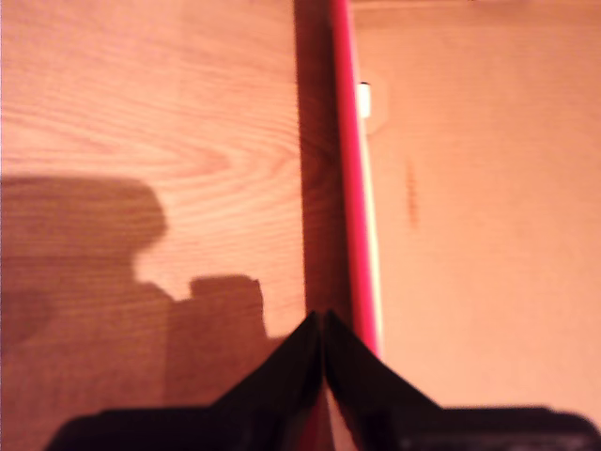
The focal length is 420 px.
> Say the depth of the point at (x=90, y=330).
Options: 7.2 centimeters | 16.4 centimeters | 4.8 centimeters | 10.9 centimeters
16.4 centimeters
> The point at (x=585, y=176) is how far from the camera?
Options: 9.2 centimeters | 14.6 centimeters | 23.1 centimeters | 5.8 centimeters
23.1 centimeters
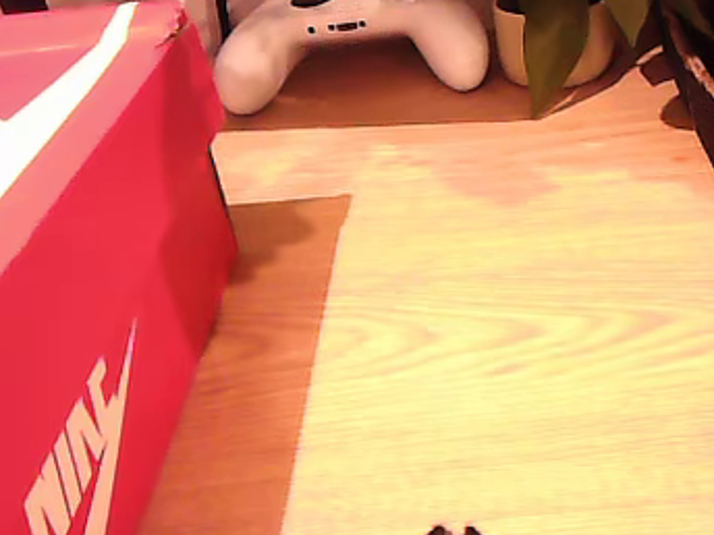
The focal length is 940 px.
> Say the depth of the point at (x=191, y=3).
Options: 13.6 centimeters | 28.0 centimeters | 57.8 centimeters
57.8 centimeters
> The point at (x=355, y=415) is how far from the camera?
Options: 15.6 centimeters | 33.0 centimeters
33.0 centimeters
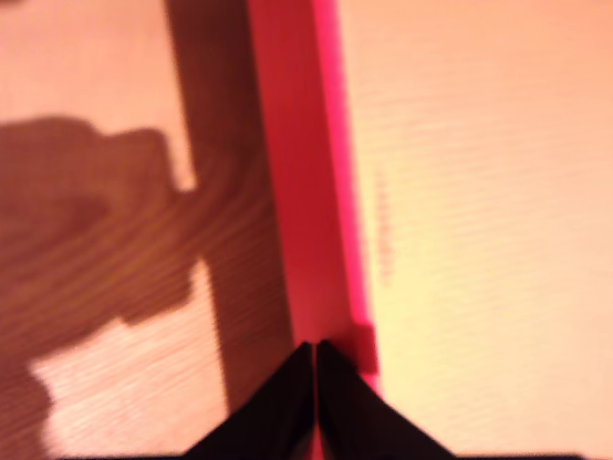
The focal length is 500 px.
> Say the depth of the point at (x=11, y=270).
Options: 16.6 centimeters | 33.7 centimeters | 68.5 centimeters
16.6 centimeters
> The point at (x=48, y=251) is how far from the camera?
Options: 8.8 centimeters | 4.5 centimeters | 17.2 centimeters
17.2 centimeters
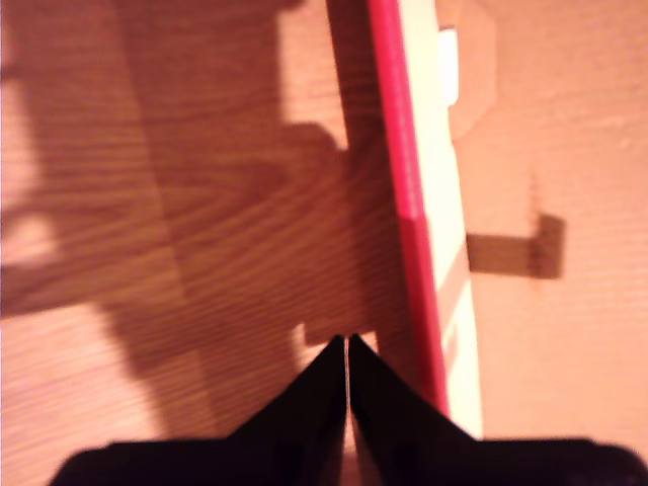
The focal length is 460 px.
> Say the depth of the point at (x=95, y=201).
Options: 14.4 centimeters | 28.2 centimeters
14.4 centimeters
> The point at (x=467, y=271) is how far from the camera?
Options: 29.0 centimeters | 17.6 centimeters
17.6 centimeters
